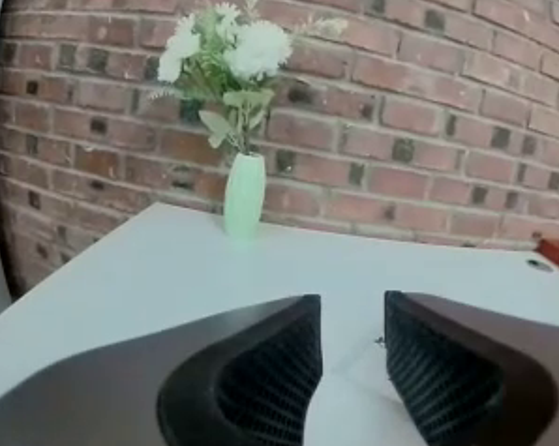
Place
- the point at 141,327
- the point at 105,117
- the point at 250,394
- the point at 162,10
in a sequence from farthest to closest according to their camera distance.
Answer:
the point at 105,117 → the point at 162,10 → the point at 141,327 → the point at 250,394

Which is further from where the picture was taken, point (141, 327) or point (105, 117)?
point (105, 117)

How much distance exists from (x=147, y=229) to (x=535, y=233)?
0.73 meters

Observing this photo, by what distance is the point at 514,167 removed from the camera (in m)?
0.41

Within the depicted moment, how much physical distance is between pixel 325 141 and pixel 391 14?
0.24 meters

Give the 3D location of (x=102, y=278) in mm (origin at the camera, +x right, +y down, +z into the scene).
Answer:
(-189, 63, 298)

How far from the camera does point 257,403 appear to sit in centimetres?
7.6

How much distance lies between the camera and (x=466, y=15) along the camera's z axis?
0.32 m

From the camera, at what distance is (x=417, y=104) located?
15.57 inches

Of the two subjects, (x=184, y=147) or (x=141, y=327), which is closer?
(x=141, y=327)

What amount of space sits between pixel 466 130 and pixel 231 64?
1.303 ft

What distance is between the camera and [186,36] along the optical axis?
284 mm

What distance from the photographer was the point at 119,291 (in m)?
0.29

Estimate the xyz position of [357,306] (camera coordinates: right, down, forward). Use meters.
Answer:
(0.085, 0.098, 0.317)

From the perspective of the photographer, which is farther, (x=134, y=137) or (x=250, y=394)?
(x=134, y=137)

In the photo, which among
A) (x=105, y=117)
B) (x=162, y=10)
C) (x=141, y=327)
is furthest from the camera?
(x=105, y=117)

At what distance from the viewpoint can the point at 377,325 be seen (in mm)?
288

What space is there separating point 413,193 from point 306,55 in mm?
299

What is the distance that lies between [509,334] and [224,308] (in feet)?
0.88

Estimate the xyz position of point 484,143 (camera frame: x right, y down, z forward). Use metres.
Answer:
(0.365, -0.134, 0.404)

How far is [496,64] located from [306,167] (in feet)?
1.29

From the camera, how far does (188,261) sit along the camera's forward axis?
0.36m

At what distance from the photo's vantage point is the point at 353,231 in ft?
1.61
